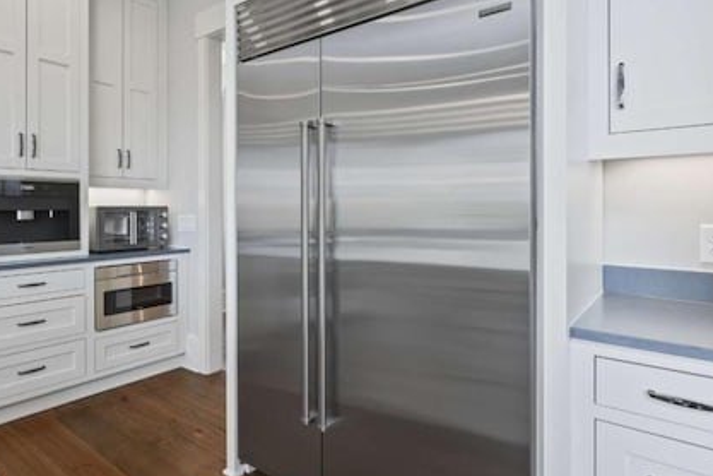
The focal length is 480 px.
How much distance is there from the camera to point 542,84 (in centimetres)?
128

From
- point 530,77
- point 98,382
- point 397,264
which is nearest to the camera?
point 530,77

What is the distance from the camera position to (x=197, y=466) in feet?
7.43

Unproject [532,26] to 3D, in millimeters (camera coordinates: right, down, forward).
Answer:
(453, -554, 1264)

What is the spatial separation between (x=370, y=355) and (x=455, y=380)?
0.31m

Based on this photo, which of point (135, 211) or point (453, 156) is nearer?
point (453, 156)

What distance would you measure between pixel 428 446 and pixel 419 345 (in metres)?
0.31

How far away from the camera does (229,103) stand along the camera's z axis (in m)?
2.06

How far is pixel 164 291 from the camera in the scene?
3.35 m

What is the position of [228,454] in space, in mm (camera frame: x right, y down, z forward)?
(-593, 973, 2213)

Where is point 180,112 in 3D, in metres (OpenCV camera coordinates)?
(-1.35, -0.96, 3.48)

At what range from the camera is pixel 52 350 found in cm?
273

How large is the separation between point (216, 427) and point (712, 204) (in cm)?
244

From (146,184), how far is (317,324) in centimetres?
231

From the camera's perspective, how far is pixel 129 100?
3297 millimetres

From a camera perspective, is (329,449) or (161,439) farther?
(161,439)

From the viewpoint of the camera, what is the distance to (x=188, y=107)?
3.41 meters

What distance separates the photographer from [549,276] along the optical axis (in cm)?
131

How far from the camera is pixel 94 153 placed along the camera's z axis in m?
3.14

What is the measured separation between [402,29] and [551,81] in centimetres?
49

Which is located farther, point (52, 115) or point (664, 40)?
point (52, 115)

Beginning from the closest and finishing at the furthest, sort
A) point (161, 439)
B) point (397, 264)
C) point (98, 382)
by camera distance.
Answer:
point (397, 264) → point (161, 439) → point (98, 382)

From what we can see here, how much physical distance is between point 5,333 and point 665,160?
3.18 m
